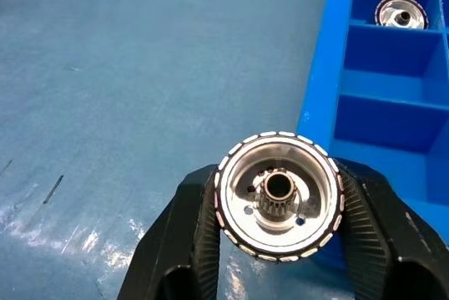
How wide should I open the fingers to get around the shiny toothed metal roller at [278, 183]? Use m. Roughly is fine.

Roughly 0.03 meters

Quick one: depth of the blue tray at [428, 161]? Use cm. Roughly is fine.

Roughly 17 centimeters

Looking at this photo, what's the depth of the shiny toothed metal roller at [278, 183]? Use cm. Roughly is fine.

Roughly 9 centimeters

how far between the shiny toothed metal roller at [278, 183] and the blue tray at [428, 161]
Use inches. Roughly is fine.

Roughly 4 inches

